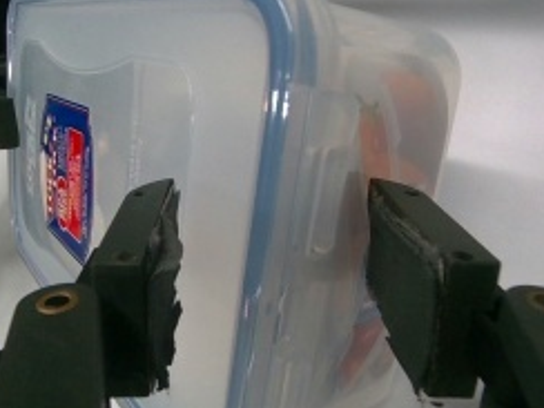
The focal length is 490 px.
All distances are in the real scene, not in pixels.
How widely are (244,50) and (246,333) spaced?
0.163 ft

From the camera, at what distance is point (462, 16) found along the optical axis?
0.20 m

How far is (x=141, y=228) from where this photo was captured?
77mm

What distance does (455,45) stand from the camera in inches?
7.57

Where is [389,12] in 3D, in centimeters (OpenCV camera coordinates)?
(5.2, -8.6, 21.9)

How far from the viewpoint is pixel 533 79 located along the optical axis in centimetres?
17.0

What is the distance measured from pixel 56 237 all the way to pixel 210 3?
5.76 inches

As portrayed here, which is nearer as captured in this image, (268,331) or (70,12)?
(268,331)

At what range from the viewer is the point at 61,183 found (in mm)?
188

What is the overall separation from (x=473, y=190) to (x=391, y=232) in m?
0.10

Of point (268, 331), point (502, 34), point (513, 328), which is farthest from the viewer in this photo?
point (502, 34)

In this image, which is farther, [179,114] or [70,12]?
[70,12]

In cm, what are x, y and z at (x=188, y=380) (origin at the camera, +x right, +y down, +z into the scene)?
(-1.8, 3.7, 10.2)

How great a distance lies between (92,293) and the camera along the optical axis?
6.4 centimetres

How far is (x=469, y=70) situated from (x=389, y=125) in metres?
0.10

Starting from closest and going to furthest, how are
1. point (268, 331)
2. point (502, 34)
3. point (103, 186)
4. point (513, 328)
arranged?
point (513, 328) < point (268, 331) < point (103, 186) < point (502, 34)

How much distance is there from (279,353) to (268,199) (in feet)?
0.10

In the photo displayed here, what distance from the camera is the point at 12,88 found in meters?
0.21

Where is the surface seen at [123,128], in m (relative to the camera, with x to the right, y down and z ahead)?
(-0.044, -0.023, 0.140)

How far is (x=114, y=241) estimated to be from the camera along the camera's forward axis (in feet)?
0.24

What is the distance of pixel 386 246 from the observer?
0.294 feet

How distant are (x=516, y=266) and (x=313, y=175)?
100mm

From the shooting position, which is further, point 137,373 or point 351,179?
point 351,179
